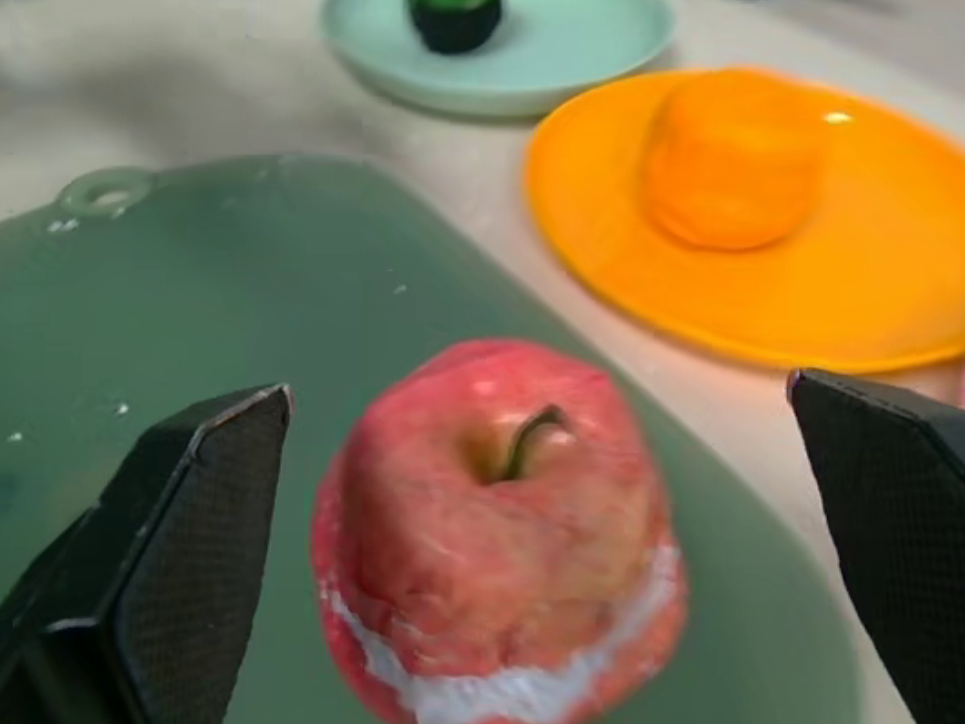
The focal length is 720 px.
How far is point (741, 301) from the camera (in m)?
0.26
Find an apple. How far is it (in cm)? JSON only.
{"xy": [501, 568], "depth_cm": 11.5}
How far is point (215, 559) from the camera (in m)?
0.07
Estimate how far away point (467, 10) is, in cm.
38.0
